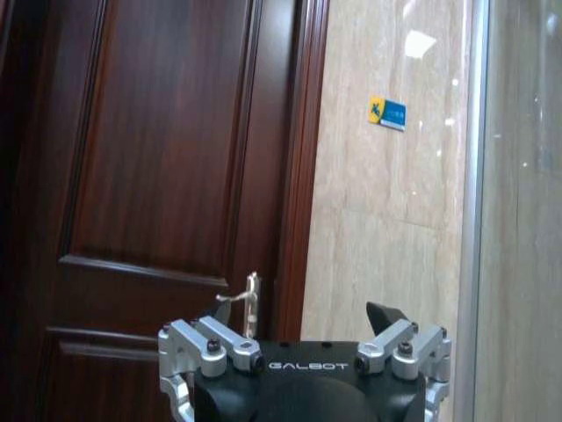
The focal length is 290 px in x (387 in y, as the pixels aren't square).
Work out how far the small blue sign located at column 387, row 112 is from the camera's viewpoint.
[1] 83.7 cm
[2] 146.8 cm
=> [1] 83.7 cm
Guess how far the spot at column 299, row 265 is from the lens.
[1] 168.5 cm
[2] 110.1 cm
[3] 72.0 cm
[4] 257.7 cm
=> [3] 72.0 cm
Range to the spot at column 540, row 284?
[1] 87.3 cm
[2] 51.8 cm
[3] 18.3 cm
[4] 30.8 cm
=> [1] 87.3 cm
